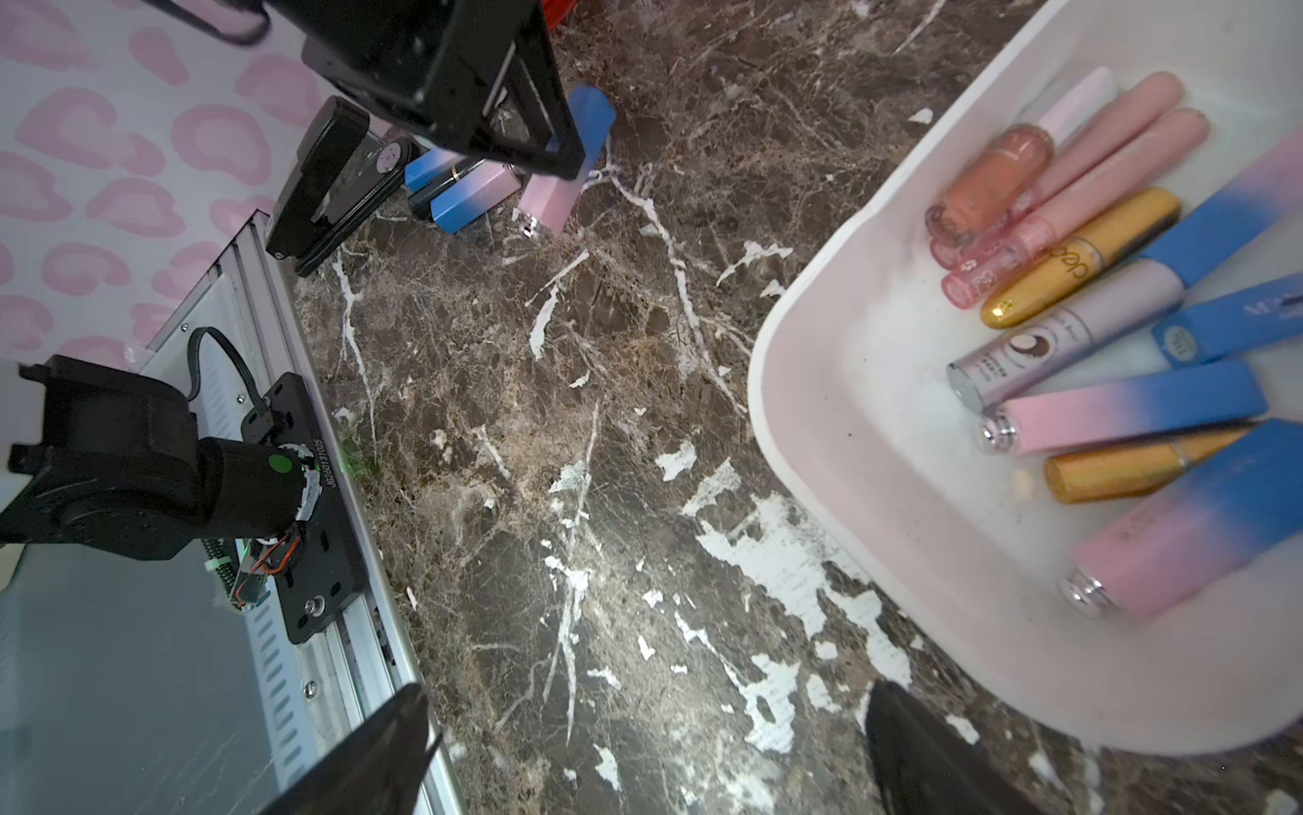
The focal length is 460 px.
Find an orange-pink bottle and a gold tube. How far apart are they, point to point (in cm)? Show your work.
Orange-pink bottle: pixel (1015, 159), depth ≈ 18.3 cm
Gold tube: pixel (1124, 471), depth ≈ 16.7 cm
Offset across the image ≈ 11.7 cm
Depth offset = 18.3 - 16.7 = 1.6 cm
Straight-line distance = √(offset across the image² + depth offset²) = √(11.7² + 1.6²) = 11.8 cm
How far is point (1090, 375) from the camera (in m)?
0.19
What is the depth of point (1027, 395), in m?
0.19
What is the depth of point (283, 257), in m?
0.41
